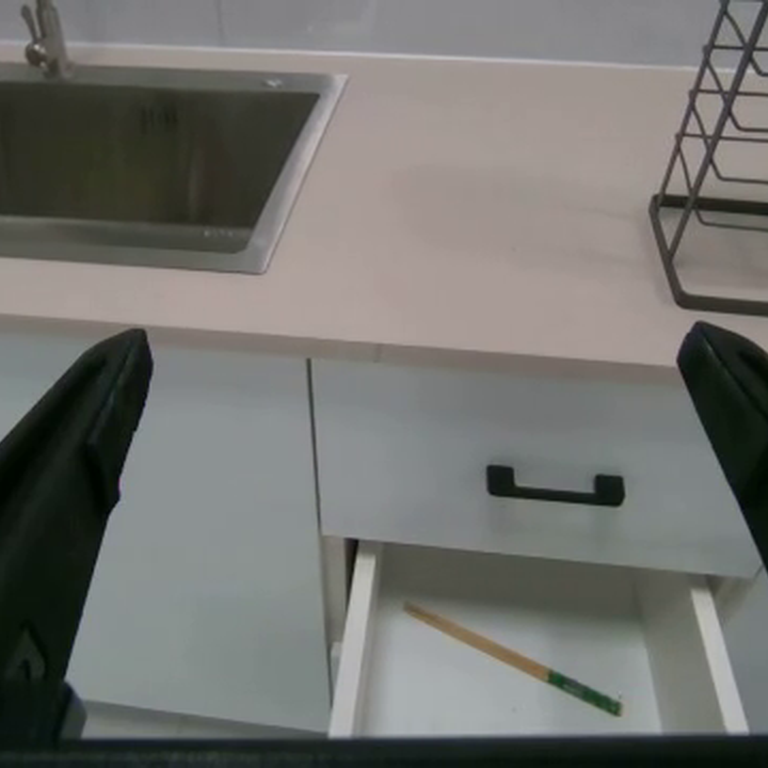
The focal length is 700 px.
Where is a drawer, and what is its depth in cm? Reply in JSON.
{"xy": [609, 621], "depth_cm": 74.2}
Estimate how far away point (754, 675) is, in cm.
70.1
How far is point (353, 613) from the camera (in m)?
0.603
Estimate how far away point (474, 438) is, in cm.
51.2
